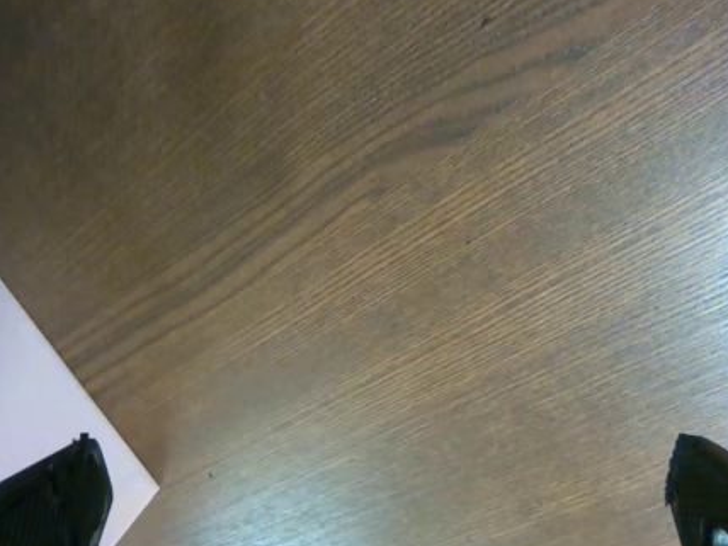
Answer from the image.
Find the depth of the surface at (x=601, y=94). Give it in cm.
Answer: Maybe 20.8 centimetres.
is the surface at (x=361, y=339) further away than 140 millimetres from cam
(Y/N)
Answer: Y.
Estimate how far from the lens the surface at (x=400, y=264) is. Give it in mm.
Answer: I'd say 248 millimetres.
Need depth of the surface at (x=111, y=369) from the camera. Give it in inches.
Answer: It's about 11.9 inches away.
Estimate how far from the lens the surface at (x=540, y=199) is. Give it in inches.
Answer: Approximately 8.9 inches.
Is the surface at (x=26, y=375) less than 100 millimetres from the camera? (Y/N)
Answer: N.
